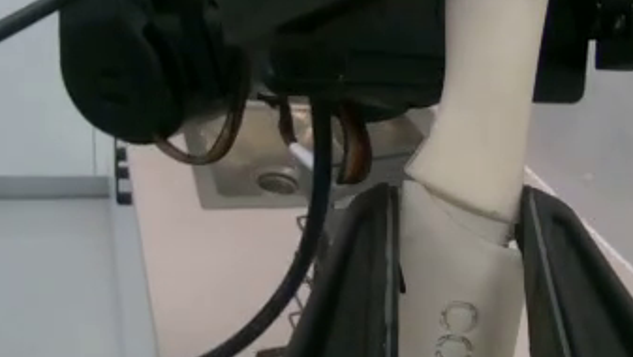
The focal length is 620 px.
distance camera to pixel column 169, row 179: 80 cm
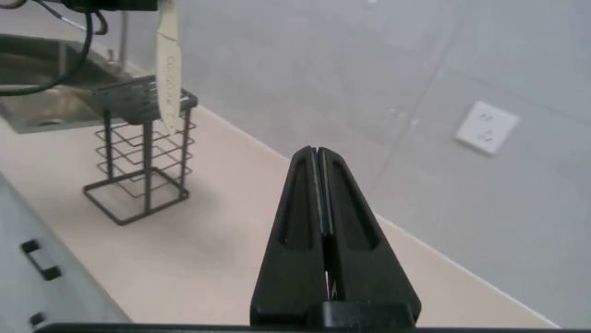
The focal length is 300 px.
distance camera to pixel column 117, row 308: 40 cm
